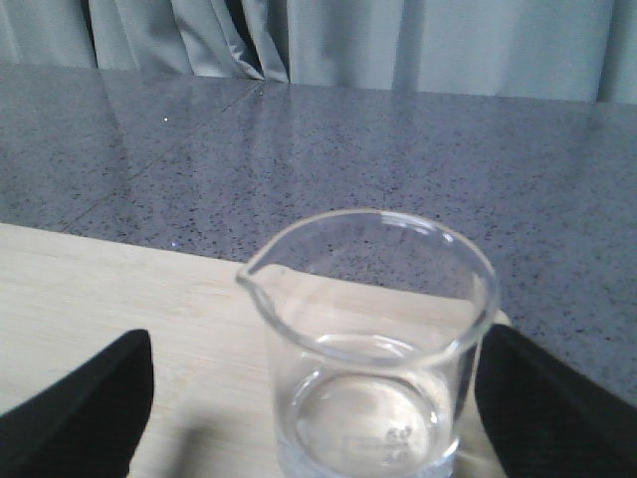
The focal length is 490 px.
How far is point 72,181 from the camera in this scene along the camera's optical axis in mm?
310

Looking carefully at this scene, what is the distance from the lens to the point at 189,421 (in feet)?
0.452

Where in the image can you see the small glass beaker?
(374, 345)

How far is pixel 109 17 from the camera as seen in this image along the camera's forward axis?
20.59 inches

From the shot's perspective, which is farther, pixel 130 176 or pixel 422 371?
pixel 130 176

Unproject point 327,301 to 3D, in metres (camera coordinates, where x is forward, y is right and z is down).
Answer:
(0.182, 0.002, 0.027)

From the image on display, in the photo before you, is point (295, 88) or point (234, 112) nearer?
point (234, 112)

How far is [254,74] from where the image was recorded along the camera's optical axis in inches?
20.19

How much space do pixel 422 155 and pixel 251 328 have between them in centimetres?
21.8

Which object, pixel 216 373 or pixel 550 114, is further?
pixel 550 114

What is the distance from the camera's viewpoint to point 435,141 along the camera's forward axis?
36.8cm

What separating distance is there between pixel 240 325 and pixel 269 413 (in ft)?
0.129

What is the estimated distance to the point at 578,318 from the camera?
201 millimetres

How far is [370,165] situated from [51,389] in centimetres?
27.0

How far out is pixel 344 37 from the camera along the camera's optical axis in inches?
19.10

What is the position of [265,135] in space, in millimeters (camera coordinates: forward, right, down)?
(381, -45, -72)

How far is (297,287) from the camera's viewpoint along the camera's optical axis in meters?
0.189

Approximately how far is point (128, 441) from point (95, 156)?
28.8 cm
